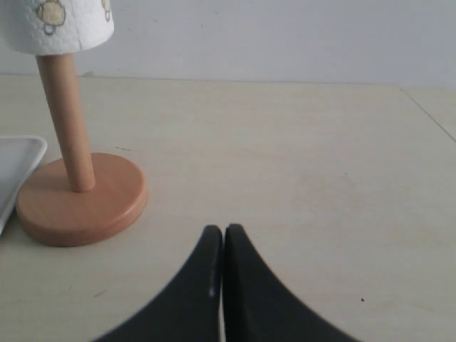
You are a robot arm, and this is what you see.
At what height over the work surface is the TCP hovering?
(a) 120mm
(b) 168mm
b

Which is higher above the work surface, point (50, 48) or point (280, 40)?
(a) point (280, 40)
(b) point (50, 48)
b

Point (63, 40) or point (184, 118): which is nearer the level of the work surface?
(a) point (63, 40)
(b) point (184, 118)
b

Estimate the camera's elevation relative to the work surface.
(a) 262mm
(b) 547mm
a

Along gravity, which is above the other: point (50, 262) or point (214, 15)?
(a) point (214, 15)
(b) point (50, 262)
a

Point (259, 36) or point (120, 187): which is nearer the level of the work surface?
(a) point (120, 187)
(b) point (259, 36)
a

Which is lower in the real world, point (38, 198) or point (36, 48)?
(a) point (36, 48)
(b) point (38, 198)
b

